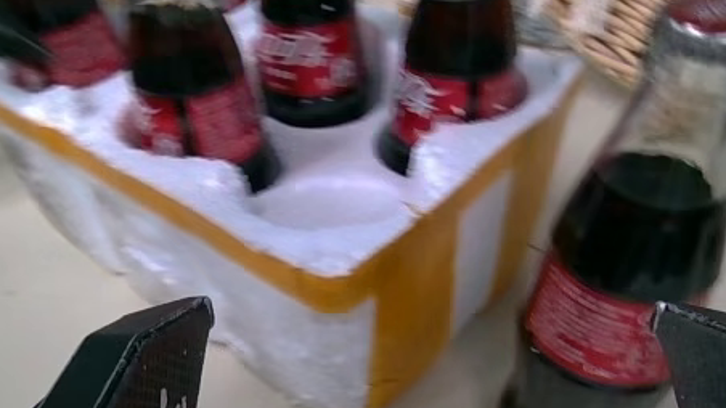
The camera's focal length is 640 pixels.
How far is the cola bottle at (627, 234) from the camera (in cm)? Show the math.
Actual size ≈ 4.5 cm
Endpoints: (566, 207), (718, 274)
Size in the image = √((718 − 566)² + (274 − 207)²) = 166 px
Depth = focal length × actual size ÷ size in the image = 640 × 4.5 ÷ 166 = 17.3 cm
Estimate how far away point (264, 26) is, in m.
0.288
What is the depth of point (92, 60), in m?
0.293
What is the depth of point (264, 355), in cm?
25.7
